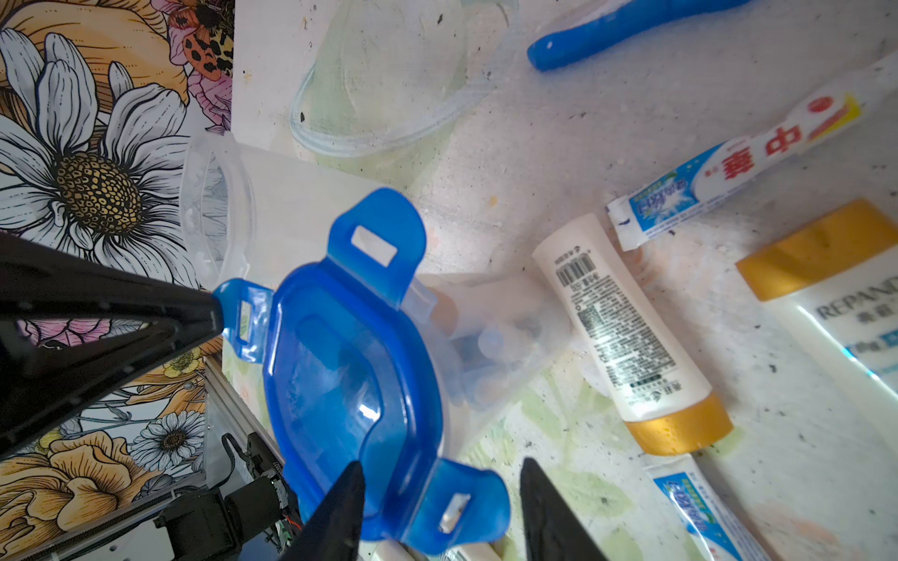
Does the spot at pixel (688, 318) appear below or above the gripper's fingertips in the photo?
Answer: In the photo, the spot at pixel (688, 318) is above the gripper's fingertips.
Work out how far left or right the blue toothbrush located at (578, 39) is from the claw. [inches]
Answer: 2.9 inches to the right, approximately.
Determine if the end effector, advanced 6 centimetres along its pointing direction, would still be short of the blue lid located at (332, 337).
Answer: No.
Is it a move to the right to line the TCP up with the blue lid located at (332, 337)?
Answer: No.
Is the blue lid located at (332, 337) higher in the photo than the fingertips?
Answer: Yes.
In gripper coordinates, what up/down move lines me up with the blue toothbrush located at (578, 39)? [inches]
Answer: Go 5.0 inches up.
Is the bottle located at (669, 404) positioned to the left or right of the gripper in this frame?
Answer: I'd say right.
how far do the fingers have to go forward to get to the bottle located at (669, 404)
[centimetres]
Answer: Approximately 5.2 centimetres.
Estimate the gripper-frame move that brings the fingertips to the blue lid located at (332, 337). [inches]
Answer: You'd move 1.5 inches to the left, 1.0 inches up and 1.1 inches forward.
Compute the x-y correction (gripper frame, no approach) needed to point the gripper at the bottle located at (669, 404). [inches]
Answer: The sideways and vertical offset from the gripper's axis to the bottle located at (669, 404) is 4.3 inches to the right and 1.0 inches down.
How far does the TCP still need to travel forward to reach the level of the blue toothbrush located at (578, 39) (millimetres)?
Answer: 149 millimetres ahead.
